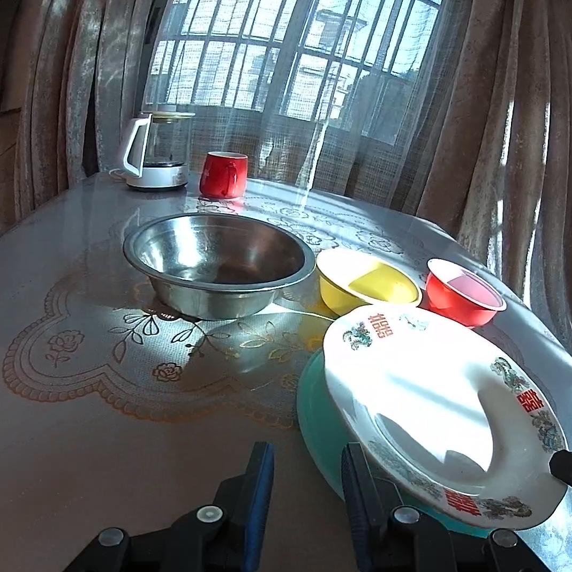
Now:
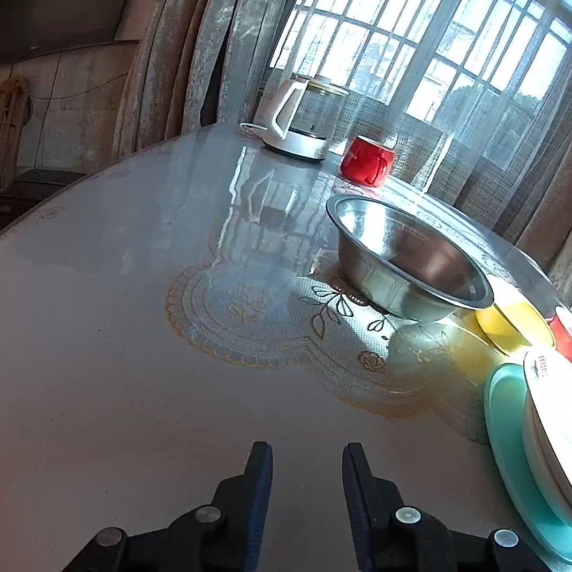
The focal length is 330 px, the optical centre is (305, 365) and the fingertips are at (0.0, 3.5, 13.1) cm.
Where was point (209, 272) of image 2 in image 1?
[39, 328]
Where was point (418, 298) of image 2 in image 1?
[221, 297]
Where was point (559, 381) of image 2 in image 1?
[414, 337]
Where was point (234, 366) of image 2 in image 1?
[43, 403]
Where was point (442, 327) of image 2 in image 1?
[268, 317]
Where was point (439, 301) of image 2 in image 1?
[242, 293]
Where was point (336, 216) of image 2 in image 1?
[129, 248]
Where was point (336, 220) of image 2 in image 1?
[128, 252]
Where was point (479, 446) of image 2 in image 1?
[293, 433]
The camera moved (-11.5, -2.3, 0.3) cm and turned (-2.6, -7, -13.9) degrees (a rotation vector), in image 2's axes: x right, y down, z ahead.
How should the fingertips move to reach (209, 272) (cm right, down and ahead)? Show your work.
In image 1: (39, 328)
Lens distortion: too large to triangulate
Estimated depth: about 23.2 cm
Right of the camera: about -7.1 cm
Down from the camera: about -6.9 cm
Offset = (right, down, depth) - fingertips = (-7.1, -6.9, 23.2) - (0.0, 3.5, 13.1) = (-7.1, -10.4, 10.1) cm
Is that point where the fingertips would close? no
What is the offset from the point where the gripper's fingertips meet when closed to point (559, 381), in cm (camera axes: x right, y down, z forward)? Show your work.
In image 1: (414, 337)
Lens distortion: too large to triangulate
Estimated depth: about 24.3 cm
Right of the camera: about 24.1 cm
Down from the camera: about 1.5 cm
Offset = (right, down, depth) - fingertips = (24.1, 1.5, 24.3) - (0.0, 3.5, 13.1) = (24.1, -2.0, 11.2) cm
Is that point where the fingertips would close? no
